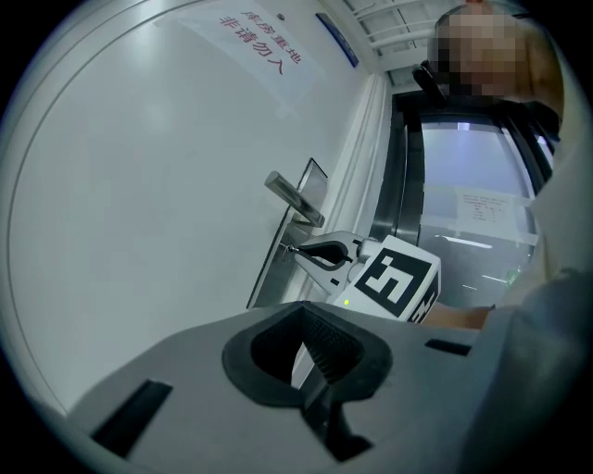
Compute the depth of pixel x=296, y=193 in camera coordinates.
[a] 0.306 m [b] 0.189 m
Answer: [b]
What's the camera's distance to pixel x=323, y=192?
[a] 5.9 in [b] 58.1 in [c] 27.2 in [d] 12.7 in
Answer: [d]
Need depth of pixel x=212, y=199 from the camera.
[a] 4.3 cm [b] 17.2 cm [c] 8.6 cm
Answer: [b]
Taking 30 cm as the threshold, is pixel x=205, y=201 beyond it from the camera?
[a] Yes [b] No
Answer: [b]
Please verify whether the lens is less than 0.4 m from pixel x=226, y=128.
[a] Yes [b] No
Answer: [a]
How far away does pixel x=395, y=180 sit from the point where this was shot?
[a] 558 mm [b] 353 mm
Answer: [a]
